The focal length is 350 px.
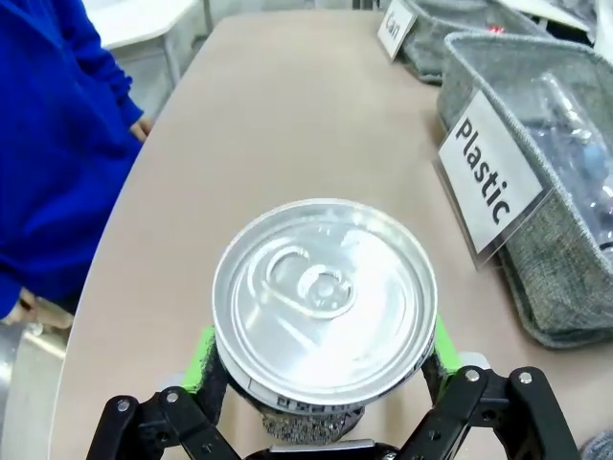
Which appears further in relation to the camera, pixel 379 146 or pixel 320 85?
pixel 320 85

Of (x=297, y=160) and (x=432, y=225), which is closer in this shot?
(x=432, y=225)

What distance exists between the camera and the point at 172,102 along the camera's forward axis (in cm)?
38.5

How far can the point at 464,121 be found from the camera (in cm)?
25.5

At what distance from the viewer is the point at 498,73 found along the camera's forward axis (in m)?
0.310

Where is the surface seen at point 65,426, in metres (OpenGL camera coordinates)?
(-0.155, -0.123, -0.159)

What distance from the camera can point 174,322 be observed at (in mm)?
210

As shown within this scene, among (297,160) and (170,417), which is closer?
(170,417)

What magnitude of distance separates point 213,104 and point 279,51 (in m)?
0.168

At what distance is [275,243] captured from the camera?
0.089 metres

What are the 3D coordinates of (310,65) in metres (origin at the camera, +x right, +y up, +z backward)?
(0.005, 0.228, -0.430)

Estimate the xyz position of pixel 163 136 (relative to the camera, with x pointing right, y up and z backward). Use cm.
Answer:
(-15.3, 10.5, -33.9)

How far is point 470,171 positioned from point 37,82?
465 mm

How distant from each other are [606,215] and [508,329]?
17.7 cm

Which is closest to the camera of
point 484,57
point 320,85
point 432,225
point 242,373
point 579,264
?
point 242,373

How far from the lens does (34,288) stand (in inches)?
16.41

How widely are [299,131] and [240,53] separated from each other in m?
0.241

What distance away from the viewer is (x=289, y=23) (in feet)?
1.817

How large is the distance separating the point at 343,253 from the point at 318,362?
0.092ft

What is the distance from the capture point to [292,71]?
0.419 metres

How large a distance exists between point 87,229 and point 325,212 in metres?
0.469

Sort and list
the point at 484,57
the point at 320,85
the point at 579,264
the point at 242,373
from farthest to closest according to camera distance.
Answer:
the point at 320,85, the point at 484,57, the point at 579,264, the point at 242,373

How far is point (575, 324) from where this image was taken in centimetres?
15.9
